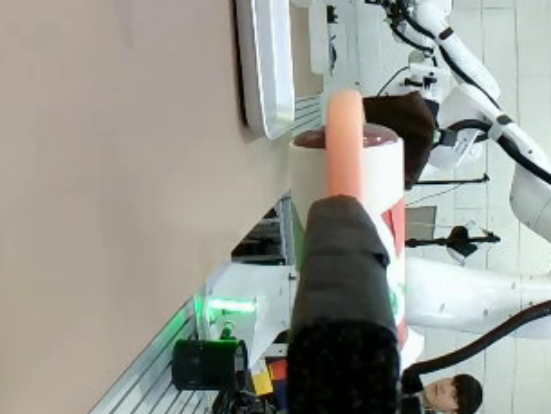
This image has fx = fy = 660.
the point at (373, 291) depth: 11 centimeters
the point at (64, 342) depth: 38 centimeters
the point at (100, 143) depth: 44 centimeters
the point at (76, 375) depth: 39 centimeters
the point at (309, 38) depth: 280 centimeters
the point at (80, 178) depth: 41 centimeters
